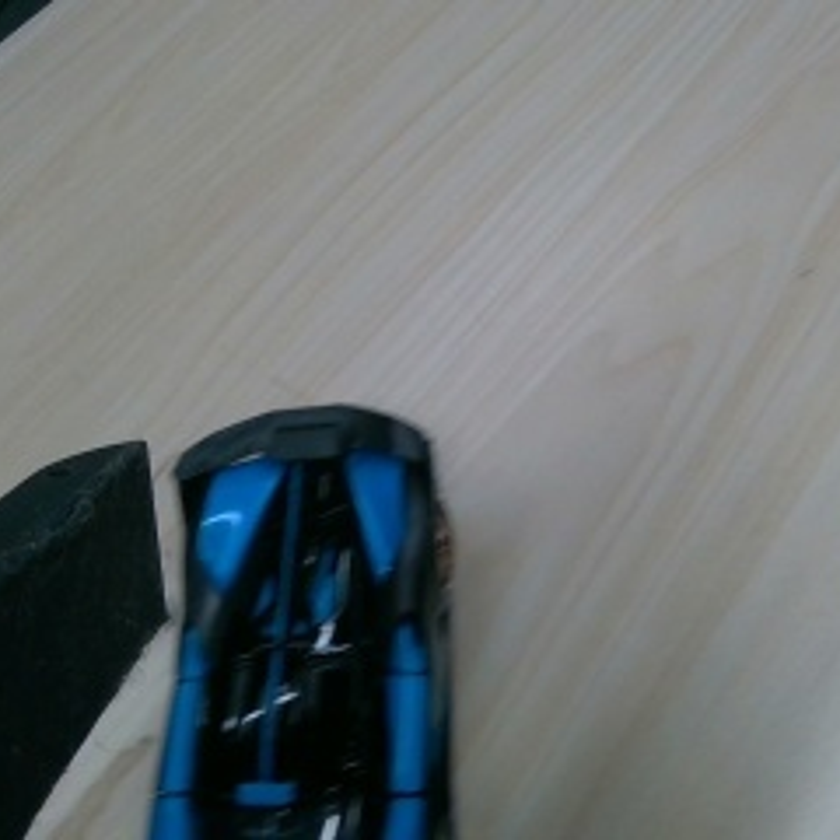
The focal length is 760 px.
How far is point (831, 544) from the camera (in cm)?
18.6
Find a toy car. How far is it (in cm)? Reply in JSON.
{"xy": [309, 719], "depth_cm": 15.6}
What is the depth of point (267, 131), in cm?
30.1
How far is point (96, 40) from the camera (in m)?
0.36
